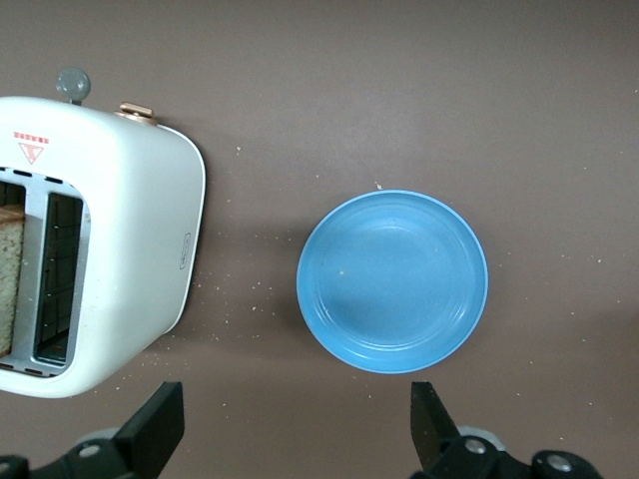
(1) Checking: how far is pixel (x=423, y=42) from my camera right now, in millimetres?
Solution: 388
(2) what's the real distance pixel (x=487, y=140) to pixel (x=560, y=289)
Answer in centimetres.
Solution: 18.4
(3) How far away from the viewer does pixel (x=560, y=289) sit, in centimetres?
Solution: 42.3
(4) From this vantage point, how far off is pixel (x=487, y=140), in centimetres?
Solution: 40.1
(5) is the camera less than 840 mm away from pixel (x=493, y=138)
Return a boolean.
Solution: True
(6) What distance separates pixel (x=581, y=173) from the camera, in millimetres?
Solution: 402
